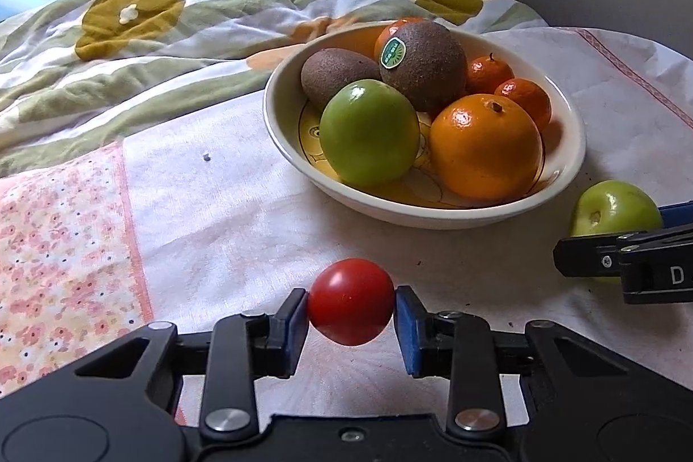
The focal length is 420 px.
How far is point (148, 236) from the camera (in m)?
0.219
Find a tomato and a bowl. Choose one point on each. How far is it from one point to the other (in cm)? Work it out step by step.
Tomato: pixel (351, 301), depth ≈ 13.6 cm
Bowl: pixel (569, 172), depth ≈ 20.5 cm
Offset across the image ≈ 12.6 cm
Depth offset = 20.5 - 13.6 = 6.9 cm
Total distance = √(offset across the image² + depth offset²) = √(12.6² + 6.9²) = 14.4 cm
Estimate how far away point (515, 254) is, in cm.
21.4
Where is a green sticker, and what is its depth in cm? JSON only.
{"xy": [394, 52], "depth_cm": 23.0}
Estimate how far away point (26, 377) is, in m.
0.155
